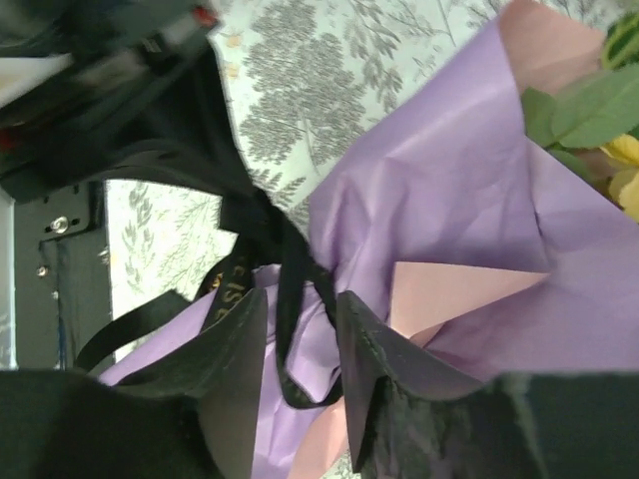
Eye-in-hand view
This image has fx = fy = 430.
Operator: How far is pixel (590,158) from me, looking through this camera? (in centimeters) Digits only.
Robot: 23.1
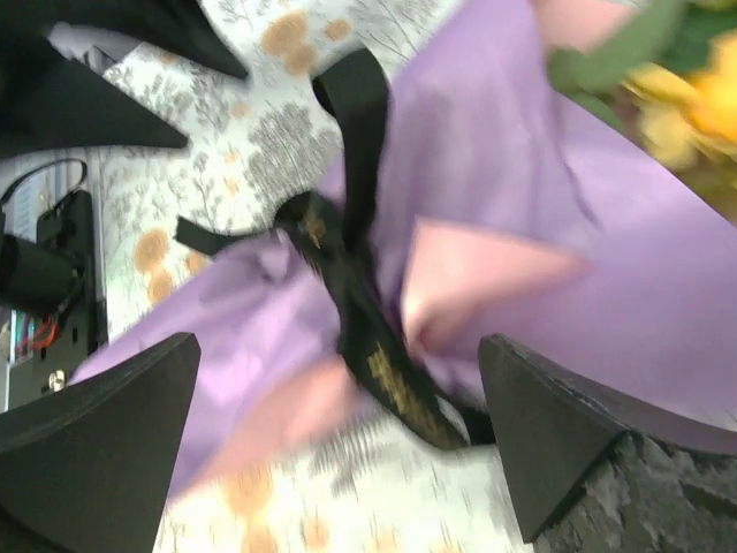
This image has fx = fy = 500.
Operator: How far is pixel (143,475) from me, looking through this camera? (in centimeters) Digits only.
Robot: 10.5
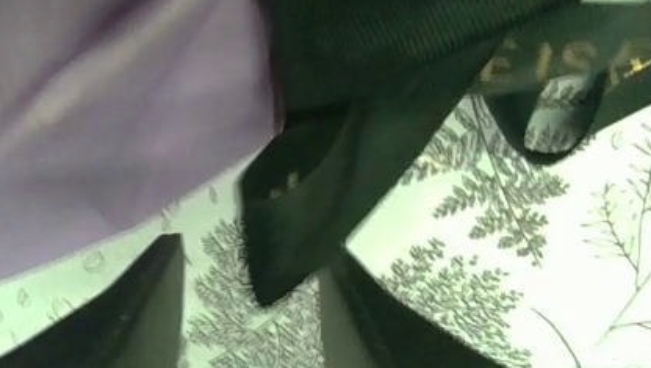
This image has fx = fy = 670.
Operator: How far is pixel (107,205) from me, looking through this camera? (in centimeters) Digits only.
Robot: 13.9
